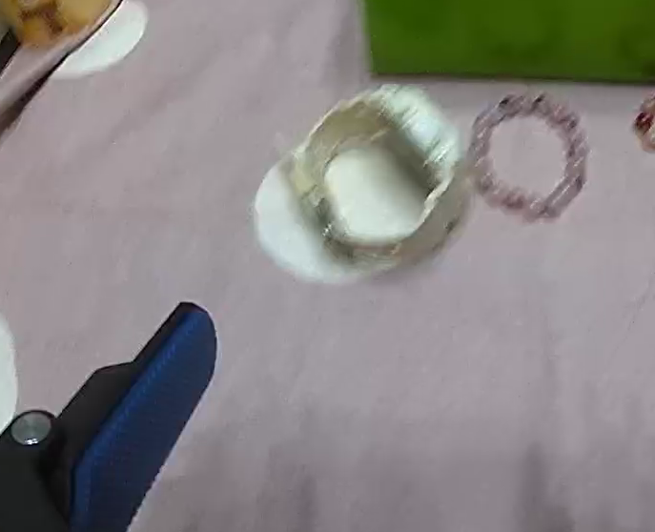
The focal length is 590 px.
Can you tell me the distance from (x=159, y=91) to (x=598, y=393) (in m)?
0.239

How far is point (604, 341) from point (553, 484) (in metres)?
0.055

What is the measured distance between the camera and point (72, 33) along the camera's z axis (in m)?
0.305

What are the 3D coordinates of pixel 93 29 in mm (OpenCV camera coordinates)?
(-145, -130, 309)

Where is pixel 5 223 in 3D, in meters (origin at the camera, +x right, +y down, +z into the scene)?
(-0.157, -0.012, 0.254)

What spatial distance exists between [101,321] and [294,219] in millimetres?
90

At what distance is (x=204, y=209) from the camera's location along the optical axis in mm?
242

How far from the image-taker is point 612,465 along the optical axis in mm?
171

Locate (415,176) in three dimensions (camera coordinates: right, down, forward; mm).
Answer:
(35, -36, 233)

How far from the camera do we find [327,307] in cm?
21.4

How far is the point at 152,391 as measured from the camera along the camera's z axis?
0.095 m

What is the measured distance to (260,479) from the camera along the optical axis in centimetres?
19.0

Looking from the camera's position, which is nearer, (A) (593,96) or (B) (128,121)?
(A) (593,96)

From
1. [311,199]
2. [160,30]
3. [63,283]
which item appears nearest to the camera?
[311,199]

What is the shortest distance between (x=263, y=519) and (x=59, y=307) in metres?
0.119

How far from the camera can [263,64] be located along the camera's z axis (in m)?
0.276

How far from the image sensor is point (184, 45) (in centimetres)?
29.1

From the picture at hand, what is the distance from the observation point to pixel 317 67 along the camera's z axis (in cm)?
27.0

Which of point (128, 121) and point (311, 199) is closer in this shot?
point (311, 199)

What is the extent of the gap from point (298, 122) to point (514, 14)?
105 mm

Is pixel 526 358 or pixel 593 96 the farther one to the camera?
pixel 593 96

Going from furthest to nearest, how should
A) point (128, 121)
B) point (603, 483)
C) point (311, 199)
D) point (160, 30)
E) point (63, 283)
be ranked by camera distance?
point (160, 30) > point (128, 121) > point (63, 283) > point (311, 199) > point (603, 483)

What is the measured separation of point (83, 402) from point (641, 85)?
0.850 ft
